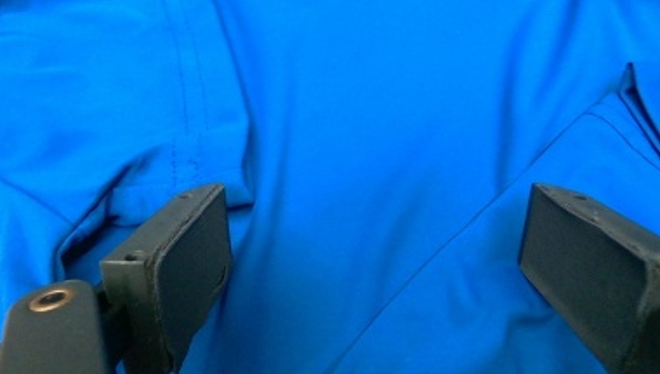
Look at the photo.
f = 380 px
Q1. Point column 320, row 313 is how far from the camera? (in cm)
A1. About 11.0 centimeters

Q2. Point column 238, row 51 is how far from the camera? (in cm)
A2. About 16.3 centimeters

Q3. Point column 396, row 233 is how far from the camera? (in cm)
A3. About 12.3 centimeters

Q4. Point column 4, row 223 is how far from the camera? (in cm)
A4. About 11.2 centimeters

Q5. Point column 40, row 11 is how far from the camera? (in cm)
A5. About 17.0 centimeters

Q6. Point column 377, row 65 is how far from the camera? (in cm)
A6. About 15.8 centimeters

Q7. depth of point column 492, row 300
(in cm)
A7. About 10.9 centimeters

